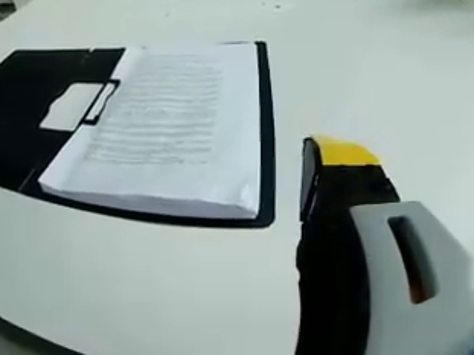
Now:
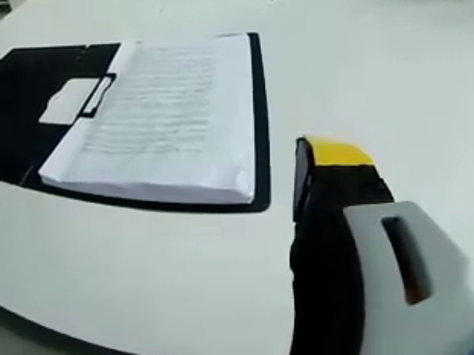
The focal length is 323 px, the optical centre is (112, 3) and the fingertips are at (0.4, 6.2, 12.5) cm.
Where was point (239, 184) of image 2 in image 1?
[244, 198]
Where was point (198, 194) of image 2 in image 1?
[203, 208]
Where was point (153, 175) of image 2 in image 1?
[156, 187]
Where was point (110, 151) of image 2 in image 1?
[112, 161]
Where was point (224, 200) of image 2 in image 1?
[229, 215]
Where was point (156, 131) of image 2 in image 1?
[159, 142]
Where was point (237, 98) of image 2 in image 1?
[243, 109]
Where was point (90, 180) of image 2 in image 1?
[92, 190]
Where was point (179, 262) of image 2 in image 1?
[180, 277]
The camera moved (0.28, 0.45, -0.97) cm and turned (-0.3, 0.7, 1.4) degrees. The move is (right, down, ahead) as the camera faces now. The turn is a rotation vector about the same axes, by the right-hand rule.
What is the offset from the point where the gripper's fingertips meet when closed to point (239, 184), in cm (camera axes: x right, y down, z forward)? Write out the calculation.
Same point in image 1: (244, 198)
Lens distortion: too large to triangulate
Estimated depth ≈ 22.9 cm
Right of the camera ≈ 10.8 cm
Down from the camera ≈ 15.5 cm
From the fingertips = (right, down, depth) - fingertips = (10.8, 15.5, 22.9) - (0.4, 6.2, 12.5) = (10.4, 9.3, 10.4) cm
If I closed now, would that point be between the fingertips? no
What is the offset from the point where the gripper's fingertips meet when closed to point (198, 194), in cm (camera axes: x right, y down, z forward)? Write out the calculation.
Same point in image 1: (203, 208)
Lens distortion: too large to triangulate
Estimated depth ≈ 23.8 cm
Right of the camera ≈ 7.5 cm
Down from the camera ≈ 16.6 cm
From the fingertips = (right, down, depth) - fingertips = (7.5, 16.6, 23.8) - (0.4, 6.2, 12.5) = (7.1, 10.4, 11.3) cm
If I closed now, would that point be between the fingertips? no
